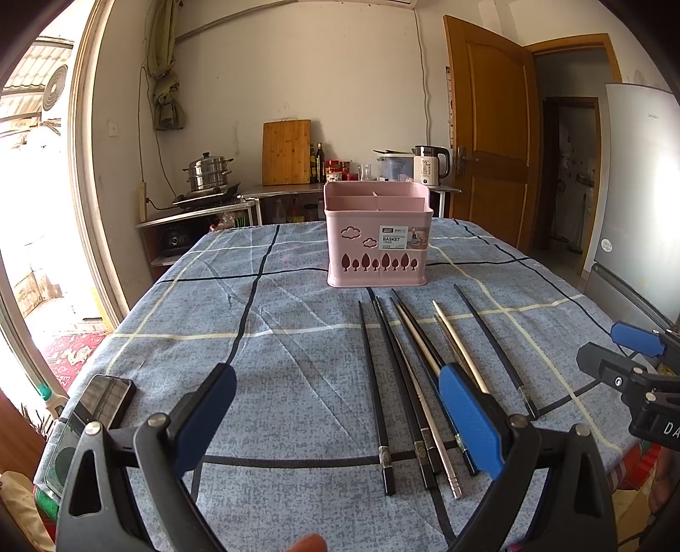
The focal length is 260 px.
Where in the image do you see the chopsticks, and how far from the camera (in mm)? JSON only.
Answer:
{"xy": [407, 382], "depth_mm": 214}

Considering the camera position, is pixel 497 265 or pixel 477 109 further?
pixel 477 109

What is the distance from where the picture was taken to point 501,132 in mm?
1202

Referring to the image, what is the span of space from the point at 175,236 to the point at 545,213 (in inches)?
145.62

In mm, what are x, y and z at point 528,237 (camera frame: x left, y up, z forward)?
(-1480, 421, 1591)

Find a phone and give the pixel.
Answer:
(108, 399)

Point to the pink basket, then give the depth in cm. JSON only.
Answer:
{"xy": [376, 246], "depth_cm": 34.9}

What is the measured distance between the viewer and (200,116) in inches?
51.16

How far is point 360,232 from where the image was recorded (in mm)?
340

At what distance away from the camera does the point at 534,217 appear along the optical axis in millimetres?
1516

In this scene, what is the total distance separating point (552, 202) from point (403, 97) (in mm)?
2430

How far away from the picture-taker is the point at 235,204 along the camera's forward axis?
118.8 cm

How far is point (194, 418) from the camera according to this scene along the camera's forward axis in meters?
0.068

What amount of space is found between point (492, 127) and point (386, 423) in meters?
1.795

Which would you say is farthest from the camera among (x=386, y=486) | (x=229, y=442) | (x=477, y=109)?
(x=477, y=109)

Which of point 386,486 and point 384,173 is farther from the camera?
point 384,173

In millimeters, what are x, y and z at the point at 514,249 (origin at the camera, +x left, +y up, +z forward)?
(-405, 98, 491)

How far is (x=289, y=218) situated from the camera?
1.594m

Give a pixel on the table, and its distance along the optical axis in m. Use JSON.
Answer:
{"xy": [254, 339], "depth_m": 0.270}

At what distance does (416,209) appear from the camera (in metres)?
0.363

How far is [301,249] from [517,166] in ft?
5.657
